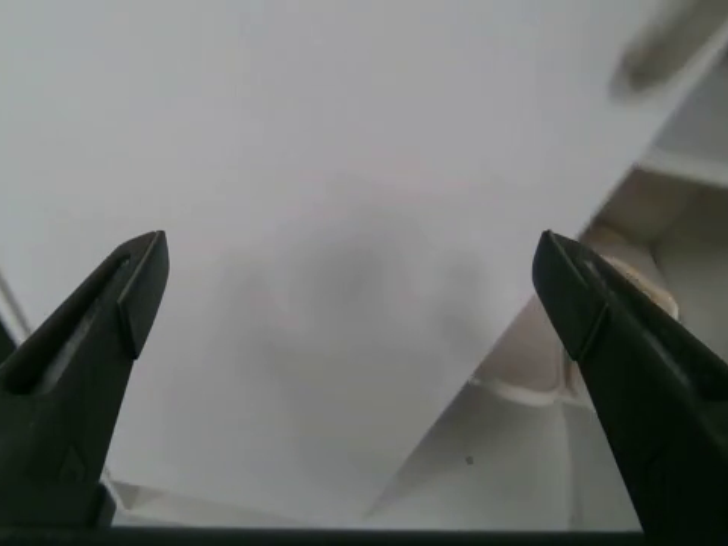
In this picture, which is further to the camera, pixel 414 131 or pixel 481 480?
pixel 481 480

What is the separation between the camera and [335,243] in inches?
10.19

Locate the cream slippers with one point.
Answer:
(627, 266)

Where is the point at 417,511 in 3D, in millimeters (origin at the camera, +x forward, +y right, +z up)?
(465, 49, -222)

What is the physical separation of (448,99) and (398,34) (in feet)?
0.108

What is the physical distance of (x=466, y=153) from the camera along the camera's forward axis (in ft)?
0.720

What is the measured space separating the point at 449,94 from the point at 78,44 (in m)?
0.154

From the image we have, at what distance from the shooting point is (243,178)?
0.766ft

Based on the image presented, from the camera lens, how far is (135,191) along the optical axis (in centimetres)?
24.2

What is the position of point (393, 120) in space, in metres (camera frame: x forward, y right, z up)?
(0.210, 0.012, 0.064)

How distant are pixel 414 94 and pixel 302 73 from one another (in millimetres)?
46

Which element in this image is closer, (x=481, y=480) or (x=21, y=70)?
(x=21, y=70)

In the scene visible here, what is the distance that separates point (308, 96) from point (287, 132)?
2.0cm

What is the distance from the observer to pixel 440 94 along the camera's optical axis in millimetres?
201

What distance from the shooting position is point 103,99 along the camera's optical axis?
8.23 inches

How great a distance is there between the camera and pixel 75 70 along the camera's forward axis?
7.90 inches

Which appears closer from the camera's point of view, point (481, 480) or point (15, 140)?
point (15, 140)

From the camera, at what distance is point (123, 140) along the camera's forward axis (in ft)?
0.731
